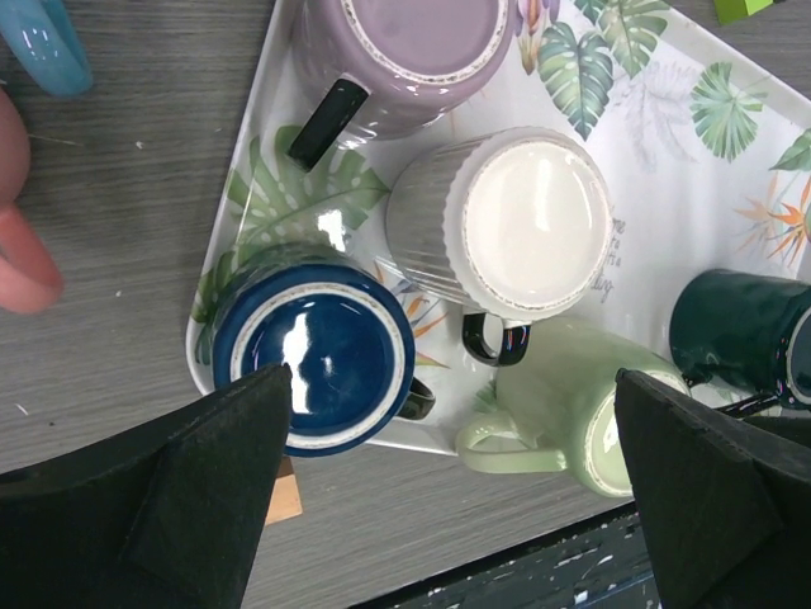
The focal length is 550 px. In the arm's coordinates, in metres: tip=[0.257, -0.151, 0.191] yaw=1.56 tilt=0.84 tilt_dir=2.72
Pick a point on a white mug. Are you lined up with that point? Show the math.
White mug: at (496, 206)
Where the gripper would land if it went straight down: (370, 327)
Error right in the image ≈ 0.049 m
Error up in the image ≈ 0.050 m
Image right, in the arm's axes = (cos(yaw), sin(yaw)) = (cos(1.56), sin(1.56)) = (0.011, 1.000)
Image up, in the arm's axes = (-sin(yaw), cos(yaw)) = (-1.000, 0.011)
Move = error right * image right + error up * image up = 0.049 * (0.011, 1.000) + 0.050 * (-1.000, 0.011) = (-0.049, 0.050) m
Goal = tip + move = (0.257, -0.151) + (-0.049, 0.050) = (0.208, -0.101) m
Length of the move = sqrt((-0.049)^2 + 0.050^2) = 0.070 m
Lined up (within 0.02 m)? 0.070 >= 0.02, so no
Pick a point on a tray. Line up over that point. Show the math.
Tray: at (724, 155)
Where the gripper would land if it went straight down: (370, 327)
Error right in the image ≈ 0.286 m
Error up in the image ≈ 0.097 m
Image right, in the arm's axes = (cos(yaw), sin(yaw)) = (cos(1.56), sin(1.56)) = (0.011, 1.000)
Image up, in the arm's axes = (-sin(yaw), cos(yaw)) = (-1.000, 0.011)
Move = error right * image right + error up * image up = 0.286 * (0.011, 1.000) + 0.097 * (-1.000, 0.011) = (-0.094, 0.287) m
Goal = tip + move = (0.257, -0.151) + (-0.094, 0.287) = (0.163, 0.136) m
Length of the move = sqrt((-0.094)^2 + 0.287^2) = 0.302 m
Lined up to begin with (within 0.02 m)? 0.302 >= 0.02, so no
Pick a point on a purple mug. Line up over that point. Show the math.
Purple mug: at (395, 57)
Where the gripper would land if it went straight down: (370, 327)
Error right in the image ≈ 0.011 m
Error up in the image ≈ 0.106 m
Image right, in the arm's axes = (cos(yaw), sin(yaw)) = (cos(1.56), sin(1.56)) = (0.011, 1.000)
Image up, in the arm's axes = (-sin(yaw), cos(yaw)) = (-1.000, 0.011)
Move = error right * image right + error up * image up = 0.011 * (0.011, 1.000) + 0.106 * (-1.000, 0.011) = (-0.106, 0.012) m
Goal = tip + move = (0.257, -0.151) + (-0.106, 0.012) = (0.151, -0.139) m
Length of the move = sqrt((-0.106)^2 + 0.012^2) = 0.107 m
Lined up to begin with (within 0.02 m)? 0.107 >= 0.02, so no
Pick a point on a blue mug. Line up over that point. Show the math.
Blue mug: at (44, 50)
Where the gripper would land if it went straight down: (370, 327)
Error right in the image ≈ -0.104 m
Error up in the image ≈ 0.096 m
Image right, in the arm's axes = (cos(yaw), sin(yaw)) = (cos(1.56), sin(1.56)) = (0.011, 1.000)
Image up, in the arm's axes = (-sin(yaw), cos(yaw)) = (-1.000, 0.011)
Move = error right * image right + error up * image up = -0.104 * (0.011, 1.000) + 0.096 * (-1.000, 0.011) = (-0.097, -0.103) m
Goal = tip + move = (0.257, -0.151) + (-0.097, -0.103) = (0.160, -0.254) m
Length of the move = sqrt((-0.097)^2 + (-0.103)^2) = 0.141 m
Lined up to begin with (within 0.02 m)? 0.141 >= 0.02, so no
